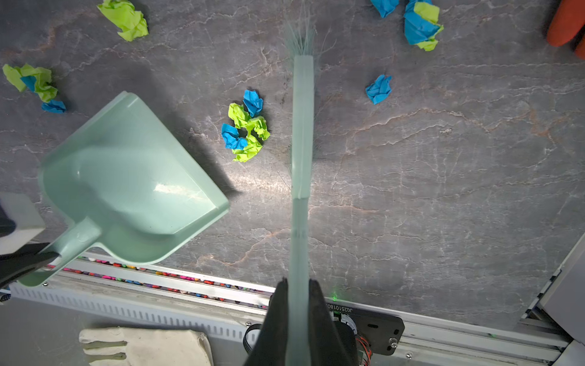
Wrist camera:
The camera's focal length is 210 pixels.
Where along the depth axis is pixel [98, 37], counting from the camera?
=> roughly 0.208 m
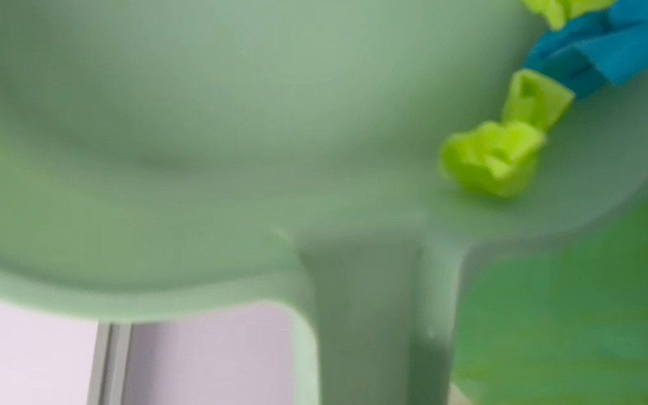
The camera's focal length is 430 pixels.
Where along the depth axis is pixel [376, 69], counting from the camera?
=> roughly 0.086 m
